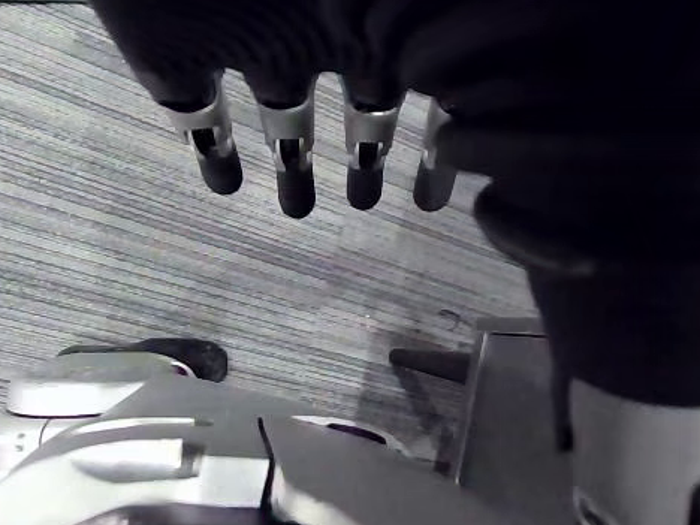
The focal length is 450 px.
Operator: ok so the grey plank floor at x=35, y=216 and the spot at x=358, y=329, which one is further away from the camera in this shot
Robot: the spot at x=358, y=329
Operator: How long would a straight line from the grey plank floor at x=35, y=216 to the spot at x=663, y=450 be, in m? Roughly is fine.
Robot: 0.60 m
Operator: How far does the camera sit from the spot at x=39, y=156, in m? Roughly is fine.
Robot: 0.51 m
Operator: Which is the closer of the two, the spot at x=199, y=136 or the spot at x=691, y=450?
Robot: the spot at x=691, y=450
